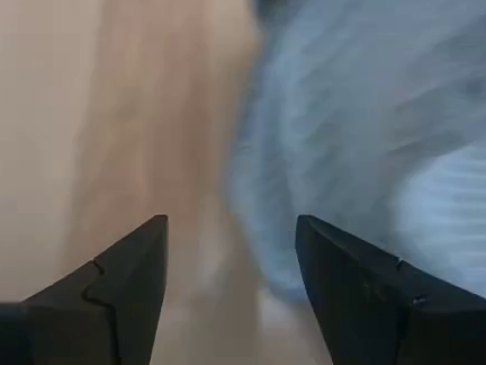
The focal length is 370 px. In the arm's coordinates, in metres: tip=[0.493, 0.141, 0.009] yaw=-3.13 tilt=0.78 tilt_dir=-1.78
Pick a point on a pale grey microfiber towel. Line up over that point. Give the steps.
Pale grey microfiber towel: pixel (405, 68)
Spot straight below the gripper: (217, 239)
Gap right in the image: about 0.072 m
Gap up in the image: about 0.066 m
Image right, in the arm's axes = (cos(yaw), sin(yaw)) = (cos(-3.13), sin(-3.13)) = (-1.000, -0.012)
Image up, in the arm's axes = (-sin(yaw), cos(yaw)) = (0.012, -1.000)
Move = gap right * image right + gap up * image up = 0.072 * (-1.000, -0.012) + 0.066 * (0.012, -1.000) = (-0.071, -0.067) m
Goal = tip + move = (0.493, 0.141) + (-0.071, -0.067) = (0.422, 0.074) m
Distance to move = sqrt((-0.071)^2 + (-0.067)^2) = 0.098 m
Already lined up (within 0.02 m)? 0.098 >= 0.02, so no
